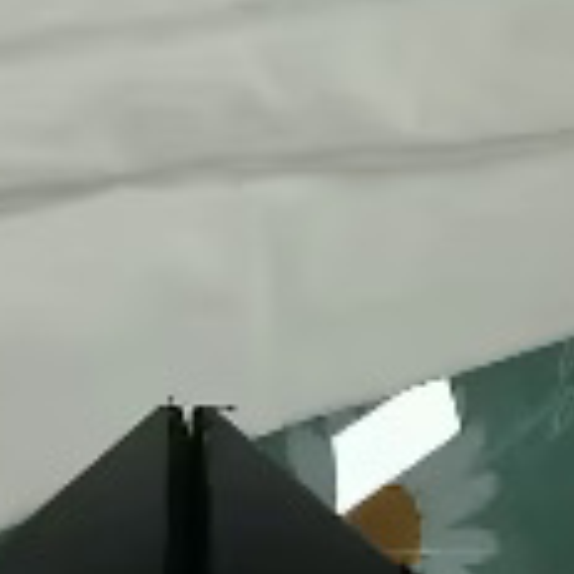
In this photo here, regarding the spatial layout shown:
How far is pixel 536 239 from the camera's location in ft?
1.52

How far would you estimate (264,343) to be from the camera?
0.38 meters

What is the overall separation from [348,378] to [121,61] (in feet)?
0.44

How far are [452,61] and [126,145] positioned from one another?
14.3cm

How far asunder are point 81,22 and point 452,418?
20.0cm

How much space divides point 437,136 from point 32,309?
6.74 inches

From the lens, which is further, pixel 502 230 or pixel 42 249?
pixel 502 230

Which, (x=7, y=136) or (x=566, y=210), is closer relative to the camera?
(x=7, y=136)

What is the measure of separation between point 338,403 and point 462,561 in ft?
0.30

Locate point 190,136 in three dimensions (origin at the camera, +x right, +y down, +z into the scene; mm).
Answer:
(-29, -45, 352)

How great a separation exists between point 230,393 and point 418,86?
0.13m

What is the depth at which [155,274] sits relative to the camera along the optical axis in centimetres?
34.6

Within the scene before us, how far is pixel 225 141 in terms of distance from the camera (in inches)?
14.20

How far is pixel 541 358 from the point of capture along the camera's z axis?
0.47m

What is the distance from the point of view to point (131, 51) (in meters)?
0.34

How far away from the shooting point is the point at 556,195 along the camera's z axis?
0.47 metres

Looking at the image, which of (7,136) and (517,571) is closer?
(7,136)

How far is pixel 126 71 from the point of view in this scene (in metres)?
0.34

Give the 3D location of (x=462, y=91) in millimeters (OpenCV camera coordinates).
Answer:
(63, -70, 431)

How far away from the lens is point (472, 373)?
44.1cm

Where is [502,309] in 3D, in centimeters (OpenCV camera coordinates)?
(8.0, 0.8, 45.1)
